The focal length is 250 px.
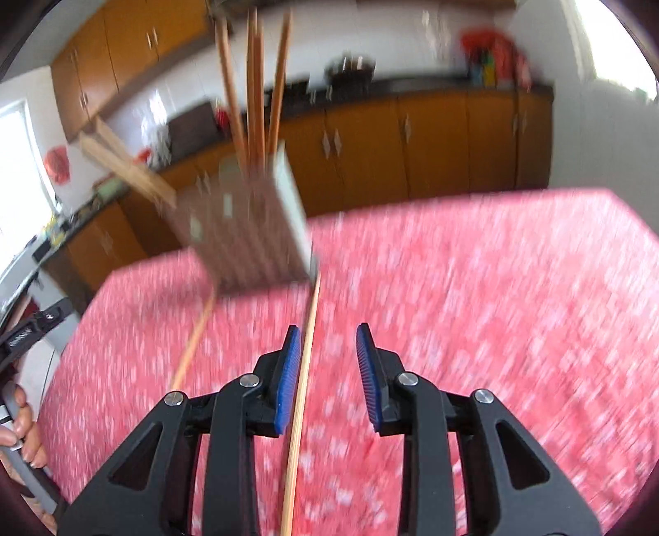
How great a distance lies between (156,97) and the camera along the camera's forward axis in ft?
4.447

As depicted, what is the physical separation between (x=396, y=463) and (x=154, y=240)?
78.10 inches

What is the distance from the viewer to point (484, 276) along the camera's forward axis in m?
0.250

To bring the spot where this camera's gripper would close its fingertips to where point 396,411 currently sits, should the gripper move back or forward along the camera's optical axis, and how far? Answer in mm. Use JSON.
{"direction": "back", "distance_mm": 62}

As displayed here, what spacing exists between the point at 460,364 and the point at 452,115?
141.0 centimetres

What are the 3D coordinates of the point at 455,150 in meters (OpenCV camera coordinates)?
(0.732, -0.678, 1.228)

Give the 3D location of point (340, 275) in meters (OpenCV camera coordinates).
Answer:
(0.013, 0.009, 0.307)

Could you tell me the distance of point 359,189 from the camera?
1.402 m

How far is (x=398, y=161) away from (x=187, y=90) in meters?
1.669

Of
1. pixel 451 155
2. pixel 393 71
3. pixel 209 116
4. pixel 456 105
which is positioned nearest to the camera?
pixel 456 105

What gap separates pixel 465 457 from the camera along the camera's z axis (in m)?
0.053

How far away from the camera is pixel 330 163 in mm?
1296

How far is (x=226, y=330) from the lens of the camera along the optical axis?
27.8 centimetres

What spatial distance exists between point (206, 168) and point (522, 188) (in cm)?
207.2

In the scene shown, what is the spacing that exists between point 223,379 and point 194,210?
17.0 centimetres

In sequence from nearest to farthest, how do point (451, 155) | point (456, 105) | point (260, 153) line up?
1. point (260, 153)
2. point (456, 105)
3. point (451, 155)

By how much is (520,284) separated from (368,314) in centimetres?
17.9

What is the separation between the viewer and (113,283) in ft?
1.517

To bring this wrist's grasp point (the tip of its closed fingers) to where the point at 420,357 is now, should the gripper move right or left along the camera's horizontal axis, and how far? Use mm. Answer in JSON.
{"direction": "right", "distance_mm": 78}

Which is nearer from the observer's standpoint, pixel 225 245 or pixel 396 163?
pixel 225 245

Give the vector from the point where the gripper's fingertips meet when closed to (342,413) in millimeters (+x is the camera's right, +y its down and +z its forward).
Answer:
(10, 79, 50)

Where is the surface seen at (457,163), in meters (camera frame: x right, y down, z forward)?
(0.759, -0.618, 1.279)

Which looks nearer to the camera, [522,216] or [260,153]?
[260,153]

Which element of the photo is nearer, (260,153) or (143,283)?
(260,153)

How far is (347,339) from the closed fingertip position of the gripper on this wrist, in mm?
111

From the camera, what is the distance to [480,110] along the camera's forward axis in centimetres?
105.0

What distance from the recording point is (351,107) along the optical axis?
1.100 metres
